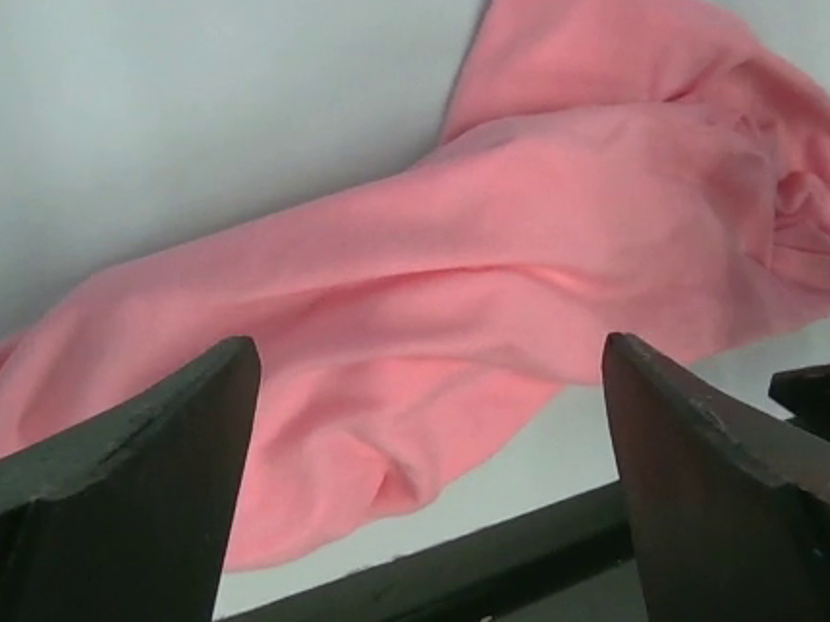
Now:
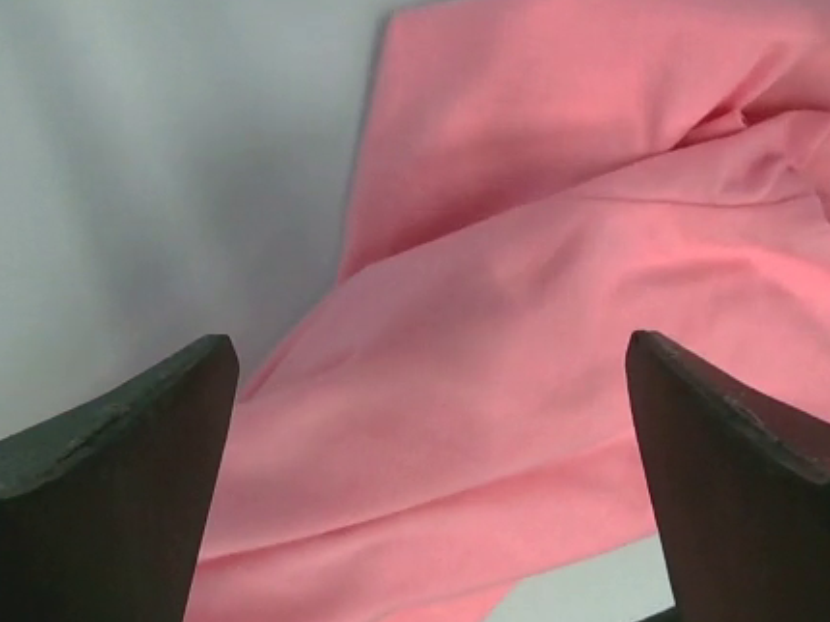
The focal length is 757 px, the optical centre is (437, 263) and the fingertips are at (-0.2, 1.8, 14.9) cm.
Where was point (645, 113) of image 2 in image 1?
[649, 76]
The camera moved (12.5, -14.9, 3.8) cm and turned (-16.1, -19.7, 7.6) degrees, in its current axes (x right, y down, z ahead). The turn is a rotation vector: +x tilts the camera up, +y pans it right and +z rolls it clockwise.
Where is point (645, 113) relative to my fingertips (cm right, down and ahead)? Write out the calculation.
Same point in image 1: (649, 76)
Lens distortion: small
With the camera's turn undone = (649, 76) rotated by (16.1, 19.7, -7.6) degrees = (978, -298)
Shift in y = -298 − 113 = -411 px
Pixels from centre = -298 − 263 = -561 px
Depth = (focal length × move down − pixels from centre × move ahead) ÷ shift = (757 × (-14.9) − (-561) × 3.8) ÷ (-411) = (-11279.3 − (-2131.8)) ÷ (-411) = -9147.5 ÷ (-411) = 22.3 cm
Right of the camera = (x − centre x) × depth ÷ focal length = (645 − 437) × 22.3 ÷ 757 = 6.1 cm
Down from the camera = (y − centre y) × depth ÷ focal length = (113 − 263) × 22.3 ÷ 757 = -4.4 cm
Offset = (right, down, depth) − fingertips = (6.1, -4.4, 22.3) − (-0.2, 1.8, 14.9) = (6.3, -6.2, 7.4) cm
Between the fingers? no
